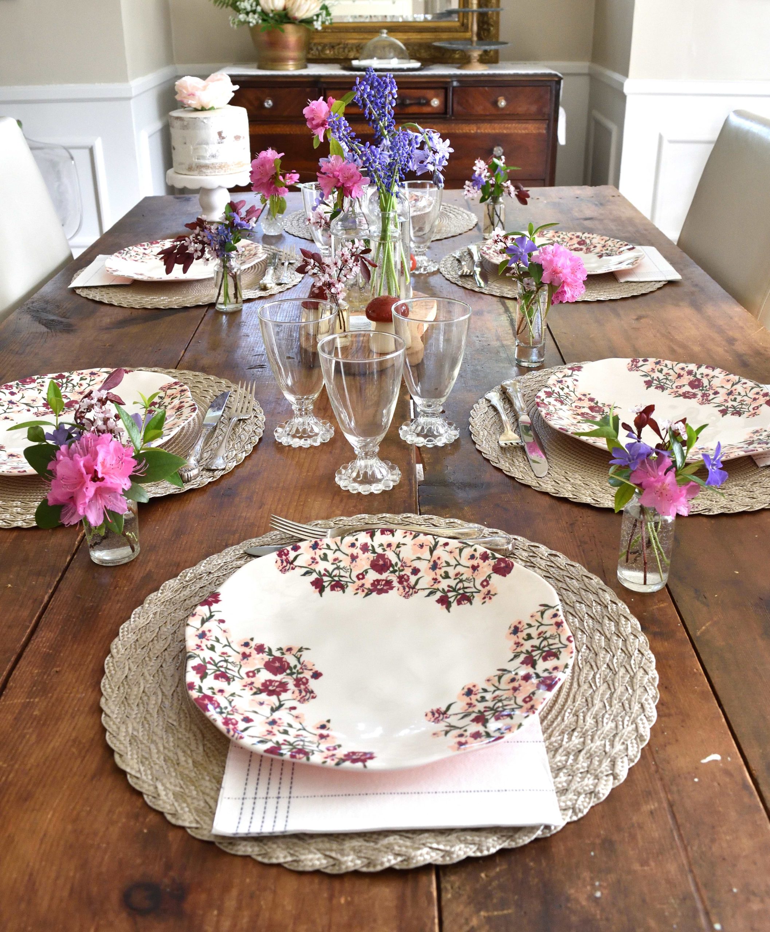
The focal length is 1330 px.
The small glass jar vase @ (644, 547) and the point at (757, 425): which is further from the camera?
The point at (757, 425)
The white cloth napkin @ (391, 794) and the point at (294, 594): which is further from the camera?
The point at (294, 594)
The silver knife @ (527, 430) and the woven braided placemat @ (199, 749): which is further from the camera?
The silver knife
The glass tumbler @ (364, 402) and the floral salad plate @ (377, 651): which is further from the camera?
The glass tumbler
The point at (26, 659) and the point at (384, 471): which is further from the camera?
The point at (384, 471)
